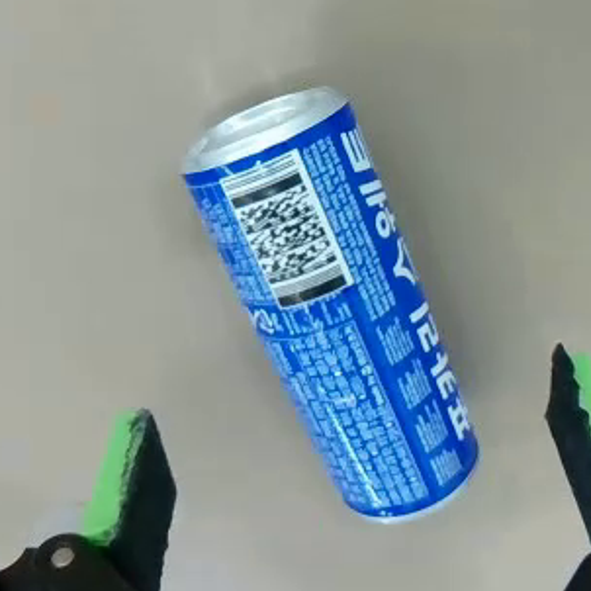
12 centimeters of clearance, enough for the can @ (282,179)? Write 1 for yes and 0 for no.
1

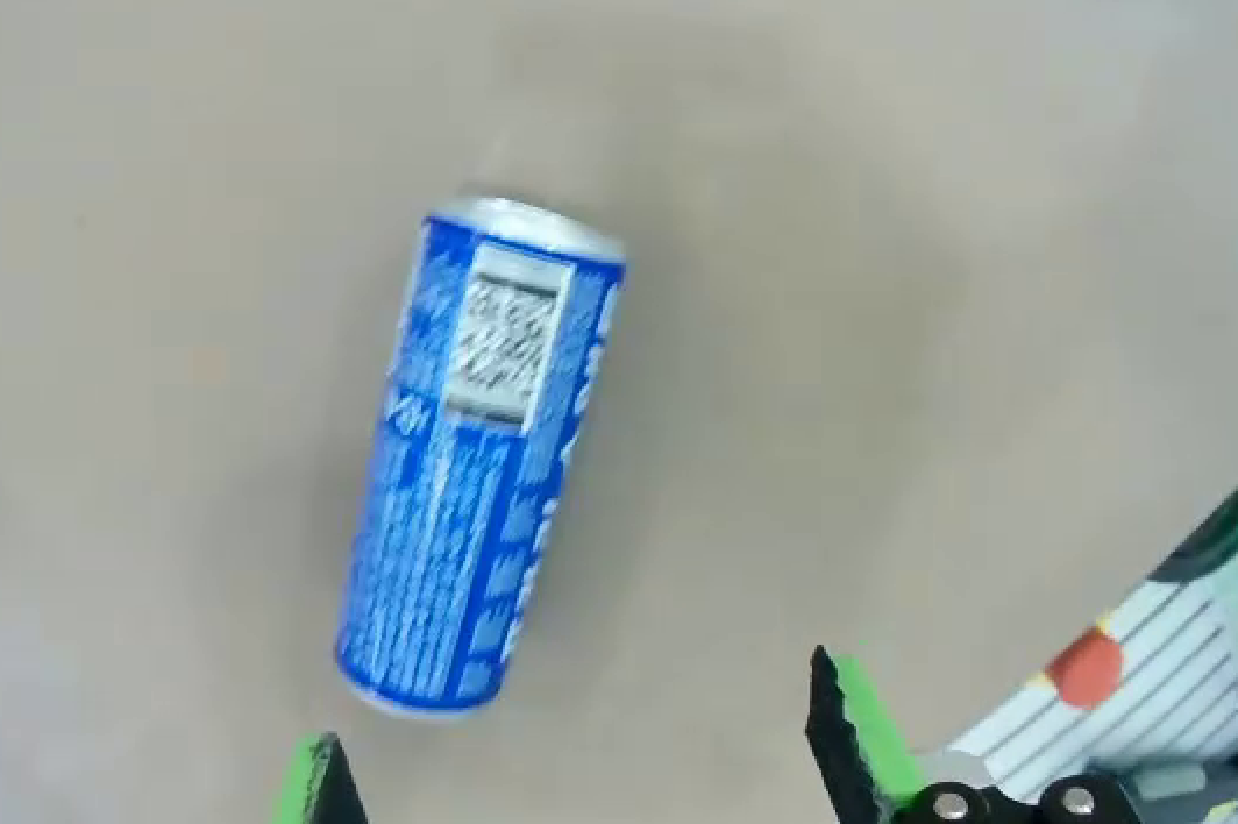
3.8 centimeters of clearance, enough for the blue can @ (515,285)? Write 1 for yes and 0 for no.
0

